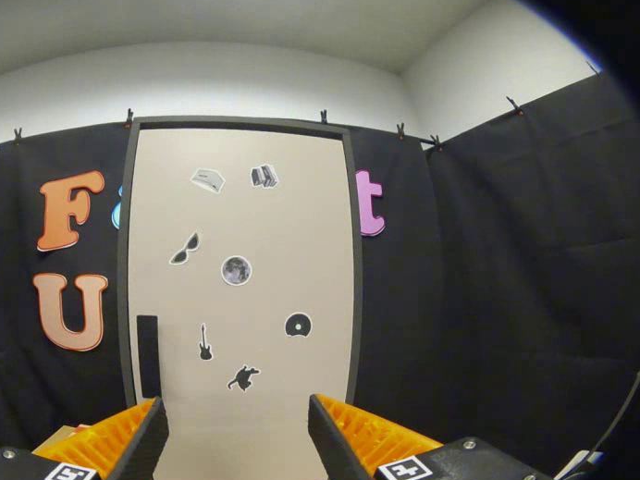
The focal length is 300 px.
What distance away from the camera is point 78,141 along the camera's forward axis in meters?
0.633

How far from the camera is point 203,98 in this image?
3.687ft

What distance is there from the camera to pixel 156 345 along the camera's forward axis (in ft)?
0.761

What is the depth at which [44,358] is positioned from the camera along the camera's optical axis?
0.499m

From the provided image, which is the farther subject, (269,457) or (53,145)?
(53,145)

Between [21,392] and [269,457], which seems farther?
[21,392]

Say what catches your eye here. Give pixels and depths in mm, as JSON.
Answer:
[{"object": "dark handle", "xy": [148, 356], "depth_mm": 226}]

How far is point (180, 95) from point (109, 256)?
90.7 cm

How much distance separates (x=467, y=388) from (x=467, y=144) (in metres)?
0.982

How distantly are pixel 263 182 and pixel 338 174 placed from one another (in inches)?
3.63

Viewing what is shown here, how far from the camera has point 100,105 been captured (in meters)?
0.919

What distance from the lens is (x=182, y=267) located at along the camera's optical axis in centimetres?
26.1

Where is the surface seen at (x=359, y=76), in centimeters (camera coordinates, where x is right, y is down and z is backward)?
(30.5, -108.2, -151.8)

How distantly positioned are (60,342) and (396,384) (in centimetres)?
108.7

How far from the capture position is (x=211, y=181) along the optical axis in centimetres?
28.7

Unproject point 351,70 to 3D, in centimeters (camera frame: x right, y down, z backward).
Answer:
(26.9, -112.6, -151.2)

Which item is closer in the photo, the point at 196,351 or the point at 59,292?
the point at 196,351

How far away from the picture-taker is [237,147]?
0.305m
